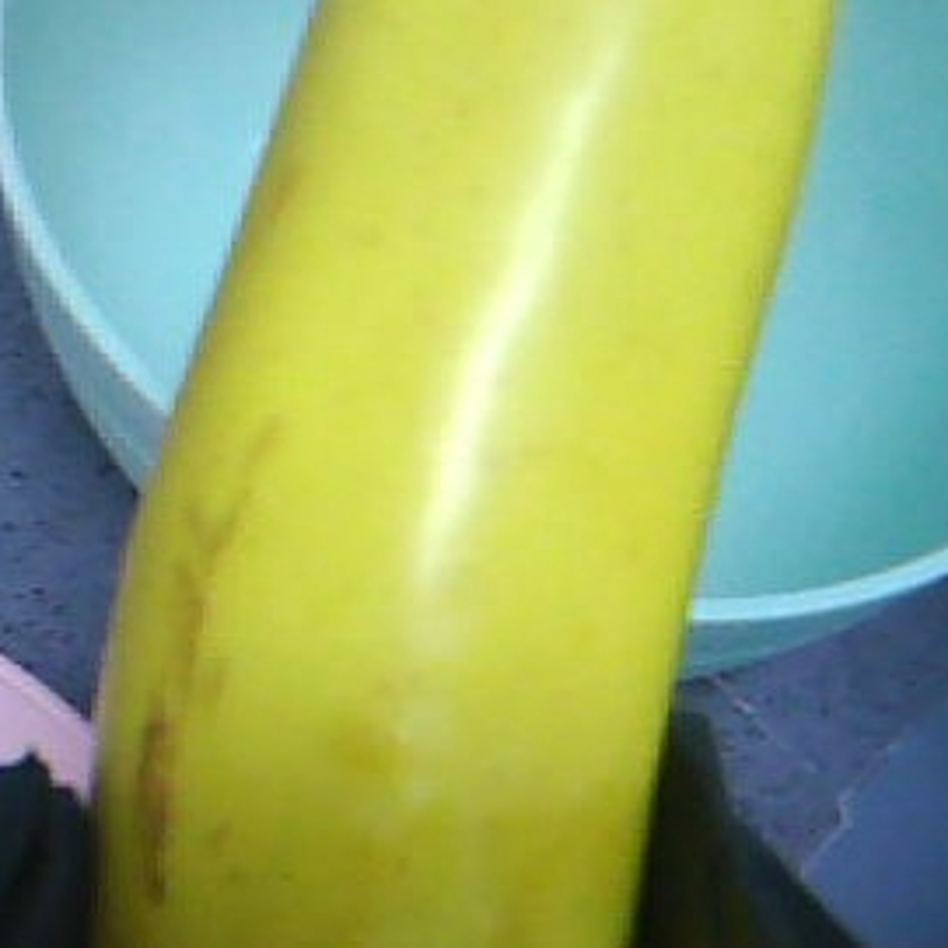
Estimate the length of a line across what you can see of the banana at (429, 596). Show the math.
Actual size ≈ 3.7 cm
Endpoints: (132, 545), (677, 639)
Size in pixels = √((677 − 132)² + (639 − 545)²) = 553 px
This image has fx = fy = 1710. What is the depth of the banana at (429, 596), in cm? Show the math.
Distance = focal length × actual size ÷ size in pixels = 1710 × 3.7 ÷ 553 = 11.4 cm
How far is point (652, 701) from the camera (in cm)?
11.5
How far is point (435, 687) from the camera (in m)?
0.10
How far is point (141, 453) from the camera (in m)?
0.25
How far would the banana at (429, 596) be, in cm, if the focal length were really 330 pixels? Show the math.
Distance = focal length × actual size ÷ size in pixels = 330 × 3.7 ÷ 553 = 2.2 cm
